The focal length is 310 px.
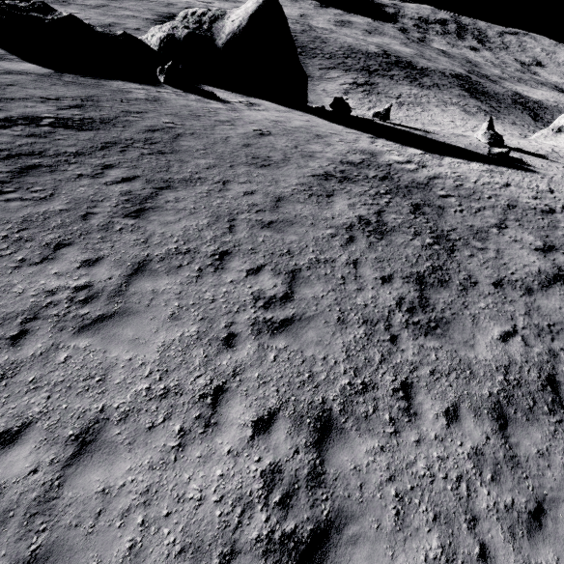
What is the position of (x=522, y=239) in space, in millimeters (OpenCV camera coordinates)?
(10216, -1834, 12945)

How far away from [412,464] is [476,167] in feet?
63.8

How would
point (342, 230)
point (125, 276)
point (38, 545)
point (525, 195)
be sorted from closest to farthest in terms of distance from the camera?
point (38, 545) → point (125, 276) → point (342, 230) → point (525, 195)

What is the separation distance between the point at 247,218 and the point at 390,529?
28.2 ft

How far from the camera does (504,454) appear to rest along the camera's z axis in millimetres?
6276

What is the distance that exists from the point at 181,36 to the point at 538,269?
91.3 feet

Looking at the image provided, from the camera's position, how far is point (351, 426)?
6.13m

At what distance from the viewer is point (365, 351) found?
294 inches

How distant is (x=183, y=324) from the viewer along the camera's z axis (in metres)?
7.10

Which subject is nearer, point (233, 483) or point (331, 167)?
point (233, 483)

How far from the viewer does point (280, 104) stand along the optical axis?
72.4ft

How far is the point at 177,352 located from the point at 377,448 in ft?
14.5

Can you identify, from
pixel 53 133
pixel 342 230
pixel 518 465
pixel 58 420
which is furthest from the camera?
pixel 53 133

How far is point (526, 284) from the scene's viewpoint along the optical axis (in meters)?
10.7

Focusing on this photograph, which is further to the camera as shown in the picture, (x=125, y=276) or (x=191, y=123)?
(x=191, y=123)

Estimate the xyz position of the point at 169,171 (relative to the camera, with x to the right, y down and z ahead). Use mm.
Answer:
(-4168, -4109, 11440)

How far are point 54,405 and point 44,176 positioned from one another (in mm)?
7859

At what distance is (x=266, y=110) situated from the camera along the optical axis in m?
19.4

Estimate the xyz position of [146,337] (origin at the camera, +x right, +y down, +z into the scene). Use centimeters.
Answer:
(-291, 119, 670)

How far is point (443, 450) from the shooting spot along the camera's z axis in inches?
241

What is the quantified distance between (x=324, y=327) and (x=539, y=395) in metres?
5.41

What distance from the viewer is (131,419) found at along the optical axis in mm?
5532
